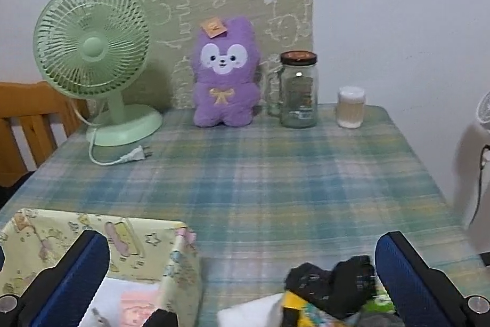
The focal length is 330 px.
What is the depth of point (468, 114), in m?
0.720
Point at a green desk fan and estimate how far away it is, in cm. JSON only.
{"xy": [91, 34], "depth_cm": 48.3}
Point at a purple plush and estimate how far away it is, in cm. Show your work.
Location: (224, 63)
Opposite edges: (224, 20), (226, 125)
Size in the image = sqrt((226 - 224)^2 + (125 - 20)^2) = 105 px
Physical size ≈ 21.6 cm
Distance = focal length * physical size / size in the image = 330 * 21.6 / 105 = 67.9 cm
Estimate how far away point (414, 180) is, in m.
0.463
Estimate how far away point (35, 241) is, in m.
0.299
